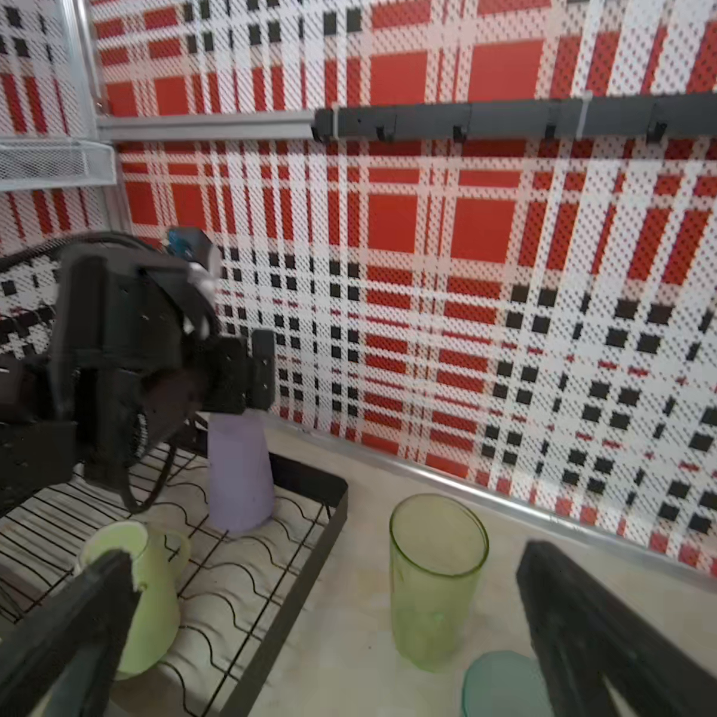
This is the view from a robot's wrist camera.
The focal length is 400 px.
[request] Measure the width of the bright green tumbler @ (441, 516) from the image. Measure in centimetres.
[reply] 7.2cm, roughly.
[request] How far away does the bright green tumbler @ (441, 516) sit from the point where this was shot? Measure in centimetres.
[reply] Its depth is about 38.3cm.
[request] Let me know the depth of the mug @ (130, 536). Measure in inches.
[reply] Somewhere near 14.2in.
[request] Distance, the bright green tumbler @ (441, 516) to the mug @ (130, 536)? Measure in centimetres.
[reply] 28.7cm
